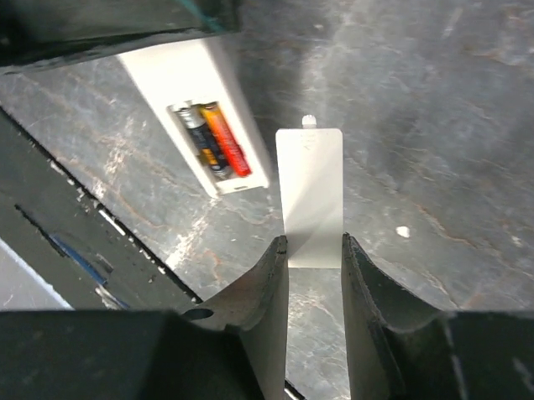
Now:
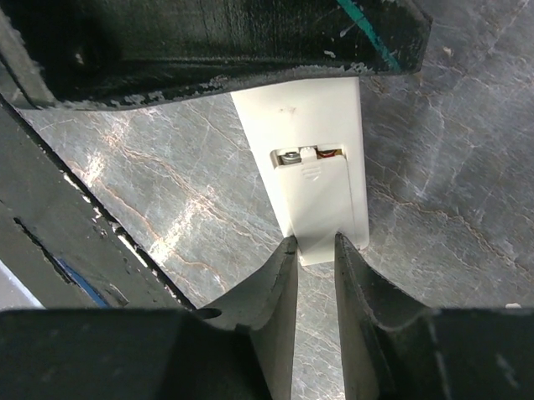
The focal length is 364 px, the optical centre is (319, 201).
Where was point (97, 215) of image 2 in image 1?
[81, 194]
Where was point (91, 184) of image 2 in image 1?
[73, 168]
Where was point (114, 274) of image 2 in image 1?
[99, 245]
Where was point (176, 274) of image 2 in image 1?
[148, 238]
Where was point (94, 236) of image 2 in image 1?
[80, 214]
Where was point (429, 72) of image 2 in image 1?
[308, 45]
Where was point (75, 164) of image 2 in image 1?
[58, 153]
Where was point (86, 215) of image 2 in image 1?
[71, 196]
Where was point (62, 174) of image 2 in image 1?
[49, 162]
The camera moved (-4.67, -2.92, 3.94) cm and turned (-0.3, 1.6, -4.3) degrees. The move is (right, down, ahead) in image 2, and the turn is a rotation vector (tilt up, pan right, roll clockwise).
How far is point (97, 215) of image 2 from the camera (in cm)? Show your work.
Match in image 1: (81, 194)
Lens distortion: small
With the camera's turn undone = (81, 194) rotated by (0.3, -1.6, 4.3) degrees = (67, 173)
Disparity in y = 173 - 215 = -42 px
Pixels from centre = 173 - 201 = -28 px
Depth = (focal length * move down - pixels from centre * move ahead) / disparity = (364 * (-2.92) - (-28) * 3.94) / (-42) = (-1062.88 - (-110.32)) / (-42) = -952.56 / (-42) = 22.7 cm
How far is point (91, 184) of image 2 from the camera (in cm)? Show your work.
Match in image 1: (73, 168)
Lens distortion: small
With the camera's turn undone = (73, 168) rotated by (0.3, -1.6, 4.3) degrees = (61, 146)
Disparity in y = 146 - 184 = -38 px
Pixels from centre = 146 - 201 = -55 px
Depth = (focal length * move down - pixels from centre * move ahead) / disparity = (364 * (-2.92) - (-55) * 3.94) / (-38) = (-1062.88 - (-216.7)) / (-38) = -846.18 / (-38) = 22.3 cm
